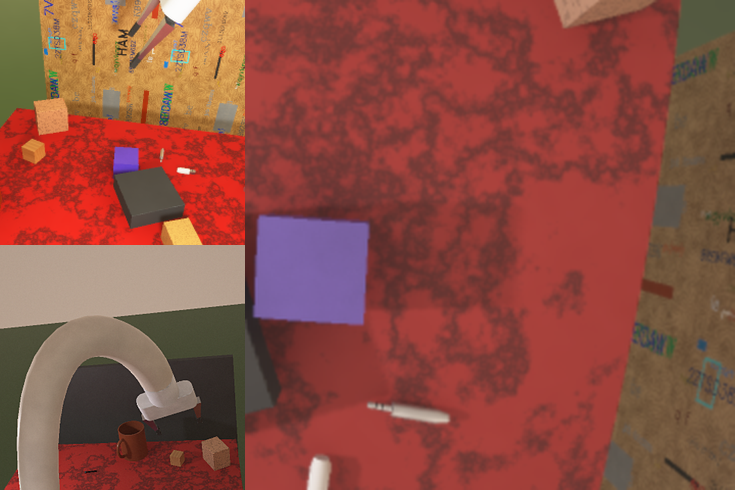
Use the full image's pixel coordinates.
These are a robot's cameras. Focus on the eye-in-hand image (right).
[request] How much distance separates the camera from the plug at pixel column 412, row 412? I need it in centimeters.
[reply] 35.3 cm
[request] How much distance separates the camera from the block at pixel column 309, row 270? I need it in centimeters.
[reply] 30.5 cm
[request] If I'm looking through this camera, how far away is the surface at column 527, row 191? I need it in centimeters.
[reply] 36.6 cm
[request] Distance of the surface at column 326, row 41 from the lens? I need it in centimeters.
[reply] 33.8 cm
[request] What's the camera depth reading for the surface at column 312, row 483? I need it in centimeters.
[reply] 34.2 cm
